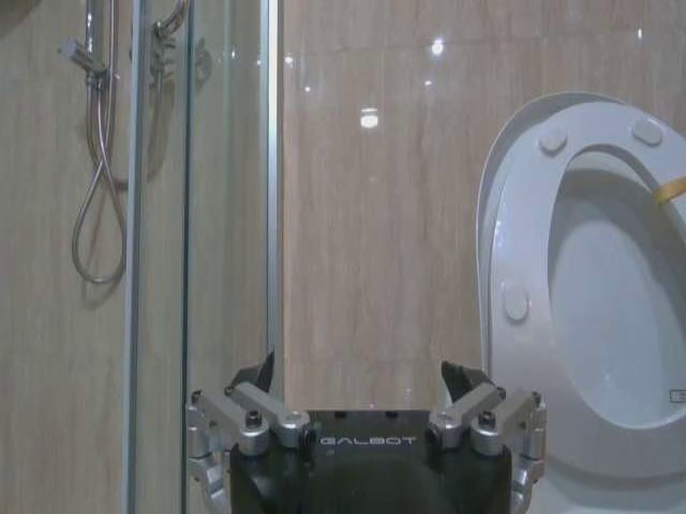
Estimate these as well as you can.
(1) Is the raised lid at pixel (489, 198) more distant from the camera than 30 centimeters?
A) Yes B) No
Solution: A
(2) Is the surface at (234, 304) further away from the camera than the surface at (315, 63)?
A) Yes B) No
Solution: B
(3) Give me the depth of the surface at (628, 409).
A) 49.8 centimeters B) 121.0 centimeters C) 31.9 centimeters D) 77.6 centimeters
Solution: A
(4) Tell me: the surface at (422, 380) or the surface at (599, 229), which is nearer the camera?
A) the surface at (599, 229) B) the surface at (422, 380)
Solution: A
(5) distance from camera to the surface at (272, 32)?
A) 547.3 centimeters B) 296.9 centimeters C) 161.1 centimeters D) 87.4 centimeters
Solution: D
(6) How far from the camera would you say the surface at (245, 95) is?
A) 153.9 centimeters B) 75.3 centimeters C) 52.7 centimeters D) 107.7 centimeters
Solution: B
